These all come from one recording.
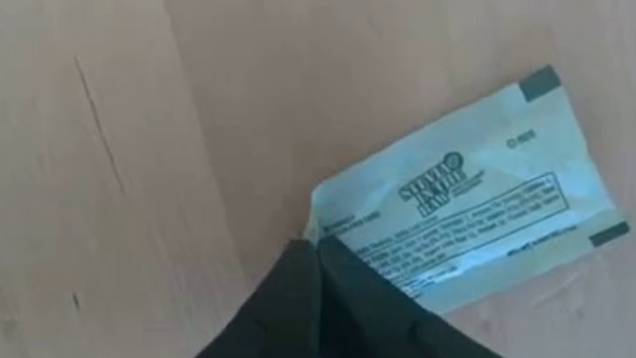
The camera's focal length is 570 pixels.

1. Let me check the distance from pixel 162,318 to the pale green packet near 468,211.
57 millimetres
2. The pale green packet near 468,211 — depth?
101 millimetres
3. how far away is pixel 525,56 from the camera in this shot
96 millimetres
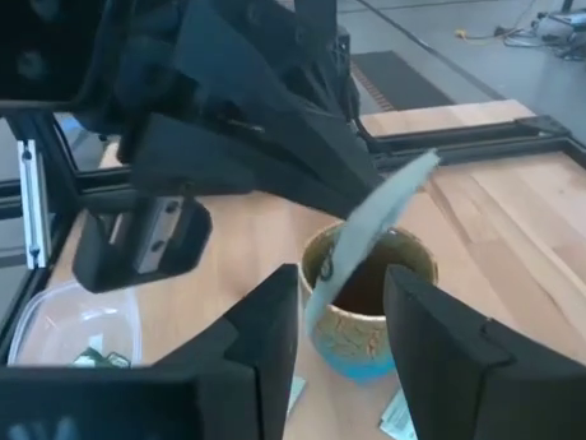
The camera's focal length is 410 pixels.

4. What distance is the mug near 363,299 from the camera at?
344 millimetres
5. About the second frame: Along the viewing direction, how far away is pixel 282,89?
130 millimetres
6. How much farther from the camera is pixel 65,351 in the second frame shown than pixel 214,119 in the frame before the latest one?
297 millimetres
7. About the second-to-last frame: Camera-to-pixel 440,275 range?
103 millimetres
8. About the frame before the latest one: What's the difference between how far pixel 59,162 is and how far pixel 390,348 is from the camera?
21 millimetres
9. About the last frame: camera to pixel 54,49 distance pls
129 millimetres
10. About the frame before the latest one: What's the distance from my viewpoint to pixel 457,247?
102 millimetres
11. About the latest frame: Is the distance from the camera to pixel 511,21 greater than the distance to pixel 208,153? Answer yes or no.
yes
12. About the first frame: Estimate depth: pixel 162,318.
97 millimetres
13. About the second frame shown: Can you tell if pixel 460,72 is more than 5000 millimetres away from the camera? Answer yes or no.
no
